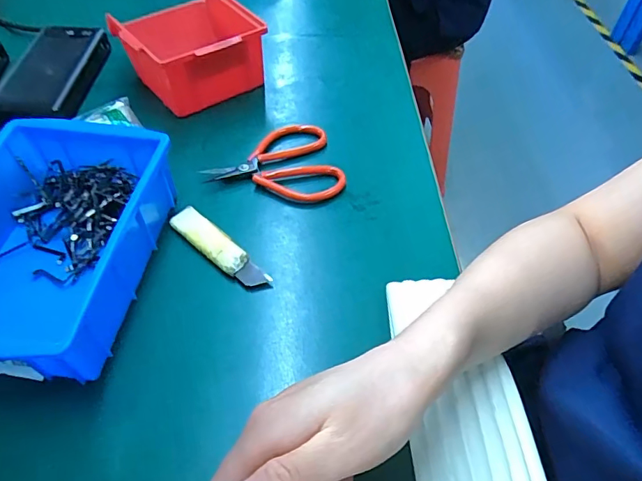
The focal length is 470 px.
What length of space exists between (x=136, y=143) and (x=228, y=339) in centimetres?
18.0

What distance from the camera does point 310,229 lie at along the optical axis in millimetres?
418

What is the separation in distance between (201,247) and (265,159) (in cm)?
11.7

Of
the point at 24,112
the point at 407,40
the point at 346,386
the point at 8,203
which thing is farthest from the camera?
the point at 407,40

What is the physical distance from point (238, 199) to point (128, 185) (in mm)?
94

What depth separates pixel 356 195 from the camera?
439 mm

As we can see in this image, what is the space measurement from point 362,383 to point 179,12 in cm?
50.2

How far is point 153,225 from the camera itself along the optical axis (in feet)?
1.334

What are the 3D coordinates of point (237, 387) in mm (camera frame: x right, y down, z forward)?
(-57, 102, 324)

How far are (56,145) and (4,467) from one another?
25.5 centimetres

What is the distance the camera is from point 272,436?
0.678 feet

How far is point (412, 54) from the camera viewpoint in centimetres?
107.6

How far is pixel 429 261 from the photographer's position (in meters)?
0.394

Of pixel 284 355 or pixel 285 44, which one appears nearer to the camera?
pixel 284 355

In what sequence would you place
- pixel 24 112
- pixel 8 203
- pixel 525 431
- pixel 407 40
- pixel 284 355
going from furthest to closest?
pixel 407 40 → pixel 24 112 → pixel 8 203 → pixel 284 355 → pixel 525 431

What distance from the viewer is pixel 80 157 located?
0.415m

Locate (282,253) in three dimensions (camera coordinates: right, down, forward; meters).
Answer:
(-0.032, 0.011, 0.399)

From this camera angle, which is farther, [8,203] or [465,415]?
[8,203]

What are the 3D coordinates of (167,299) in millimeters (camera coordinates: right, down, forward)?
(-120, 47, 373)

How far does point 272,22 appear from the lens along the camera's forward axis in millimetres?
643

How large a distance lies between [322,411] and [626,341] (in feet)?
0.636

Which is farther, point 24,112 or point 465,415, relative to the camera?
point 24,112

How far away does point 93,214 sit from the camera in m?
0.391
